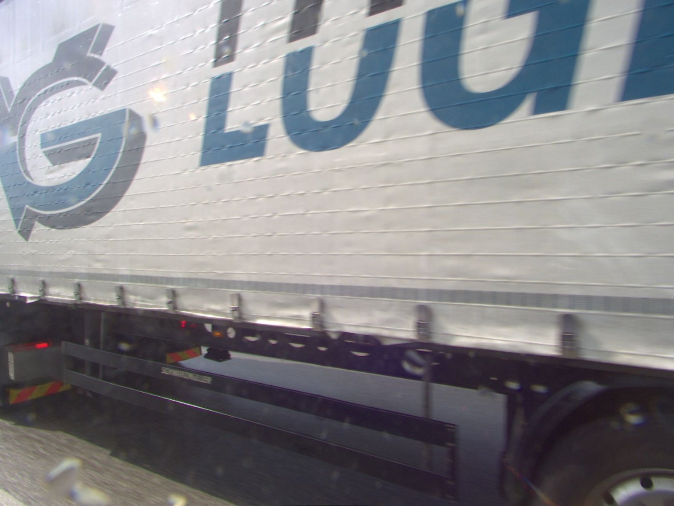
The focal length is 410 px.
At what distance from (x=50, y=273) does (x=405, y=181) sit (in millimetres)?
3106

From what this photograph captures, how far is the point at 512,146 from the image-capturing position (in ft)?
5.23

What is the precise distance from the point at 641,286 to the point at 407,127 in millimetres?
1054

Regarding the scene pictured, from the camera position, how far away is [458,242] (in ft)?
5.39

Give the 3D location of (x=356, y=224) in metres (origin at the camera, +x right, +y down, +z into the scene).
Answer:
(0.09, -0.13, 1.98)

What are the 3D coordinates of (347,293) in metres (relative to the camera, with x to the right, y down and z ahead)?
(0.05, 0.18, 1.92)

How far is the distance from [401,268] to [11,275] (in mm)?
3902

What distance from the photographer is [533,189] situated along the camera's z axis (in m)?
1.52

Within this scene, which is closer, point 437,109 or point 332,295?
point 437,109

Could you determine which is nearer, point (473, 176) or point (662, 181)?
point (662, 181)

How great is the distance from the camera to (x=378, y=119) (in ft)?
6.22

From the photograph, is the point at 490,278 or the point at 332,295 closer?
the point at 490,278

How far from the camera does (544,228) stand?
1.60m

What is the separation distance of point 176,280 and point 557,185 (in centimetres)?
205

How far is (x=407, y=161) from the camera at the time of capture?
1889 mm

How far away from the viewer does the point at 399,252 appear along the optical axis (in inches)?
71.1

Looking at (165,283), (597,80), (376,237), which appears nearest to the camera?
(597,80)

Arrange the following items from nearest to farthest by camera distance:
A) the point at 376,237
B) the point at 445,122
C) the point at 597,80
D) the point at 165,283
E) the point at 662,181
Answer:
the point at 662,181
the point at 597,80
the point at 445,122
the point at 376,237
the point at 165,283

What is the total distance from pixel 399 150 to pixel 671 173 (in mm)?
977

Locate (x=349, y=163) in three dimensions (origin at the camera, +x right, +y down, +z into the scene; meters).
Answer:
(0.06, -0.42, 2.01)

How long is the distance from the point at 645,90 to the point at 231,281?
1.98m

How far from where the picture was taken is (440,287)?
5.29ft

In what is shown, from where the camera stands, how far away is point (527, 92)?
154cm
